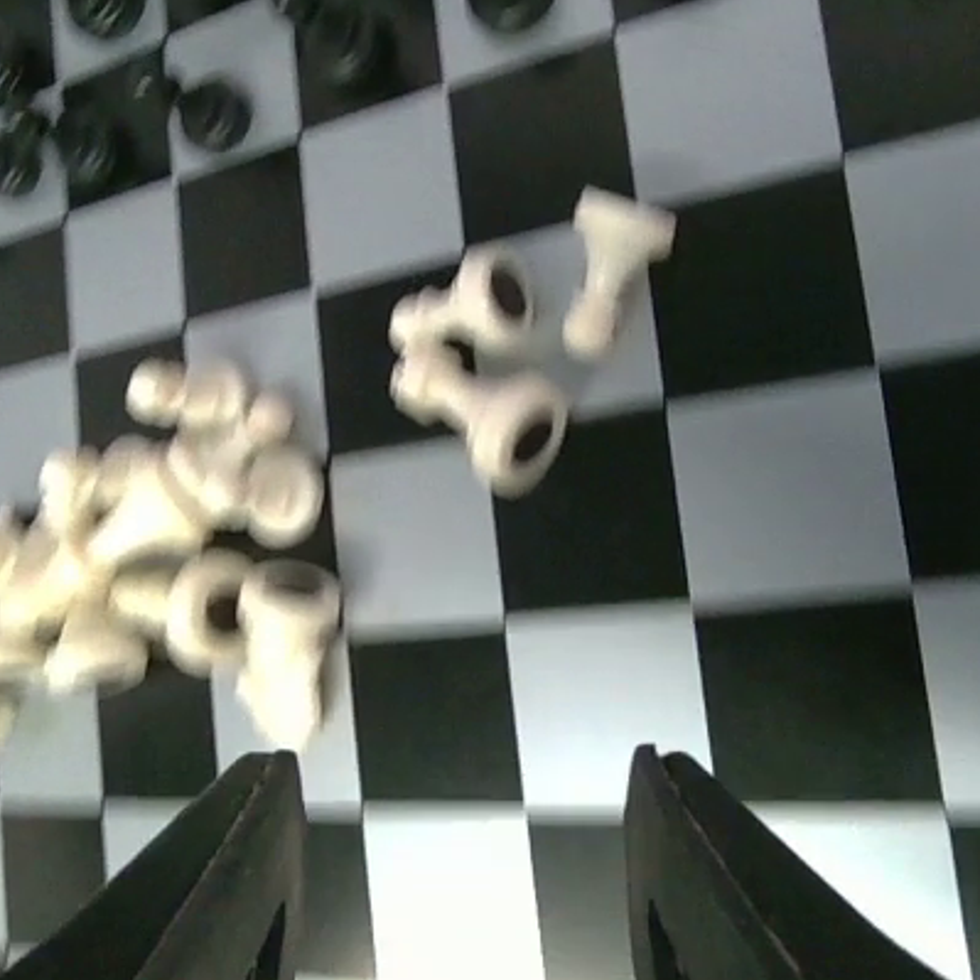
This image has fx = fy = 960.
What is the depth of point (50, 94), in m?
0.218
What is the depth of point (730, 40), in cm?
15.3
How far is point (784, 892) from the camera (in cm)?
6.5
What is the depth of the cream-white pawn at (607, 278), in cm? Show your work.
Physical span: about 2.6 cm
Endpoints: (583, 359), (632, 200)
Span in the image = sqrt((632 - 583)^2 + (359 - 200)^2) = 166 px
Depth = focal length * physical span / span in the image = 960 * 2.6 / 166 = 15.0 cm
